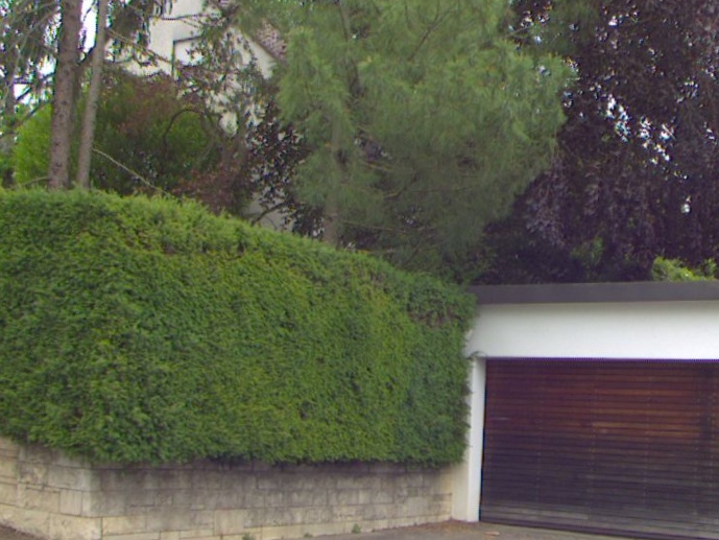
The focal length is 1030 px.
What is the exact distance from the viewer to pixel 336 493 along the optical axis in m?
10.1

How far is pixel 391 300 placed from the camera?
10.2 meters

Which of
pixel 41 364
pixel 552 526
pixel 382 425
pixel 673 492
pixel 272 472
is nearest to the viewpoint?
pixel 41 364

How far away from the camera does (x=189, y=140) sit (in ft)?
79.2

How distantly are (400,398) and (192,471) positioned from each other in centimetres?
262

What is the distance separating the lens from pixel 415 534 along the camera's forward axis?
10.6 m

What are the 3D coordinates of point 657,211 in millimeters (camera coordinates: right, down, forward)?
(4078, -772, 13912)

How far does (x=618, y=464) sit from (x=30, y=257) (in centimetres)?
669

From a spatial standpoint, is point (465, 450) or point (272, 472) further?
point (465, 450)

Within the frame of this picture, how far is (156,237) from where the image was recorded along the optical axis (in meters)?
7.72

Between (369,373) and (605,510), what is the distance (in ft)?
11.1

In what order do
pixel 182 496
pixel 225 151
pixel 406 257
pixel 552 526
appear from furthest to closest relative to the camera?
pixel 225 151
pixel 406 257
pixel 552 526
pixel 182 496

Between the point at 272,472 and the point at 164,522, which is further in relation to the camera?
the point at 272,472

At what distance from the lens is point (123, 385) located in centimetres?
737

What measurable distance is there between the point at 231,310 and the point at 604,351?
480 cm

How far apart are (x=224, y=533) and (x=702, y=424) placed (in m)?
5.31

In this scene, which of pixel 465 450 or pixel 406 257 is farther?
pixel 406 257

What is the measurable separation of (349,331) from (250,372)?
4.55ft

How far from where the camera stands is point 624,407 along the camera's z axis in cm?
1135

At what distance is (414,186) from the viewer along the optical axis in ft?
38.3

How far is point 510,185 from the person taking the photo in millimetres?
11510

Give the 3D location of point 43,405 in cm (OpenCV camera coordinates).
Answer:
(-229, 97, 771)

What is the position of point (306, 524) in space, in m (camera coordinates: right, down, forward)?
(-0.50, 2.33, 9.67)
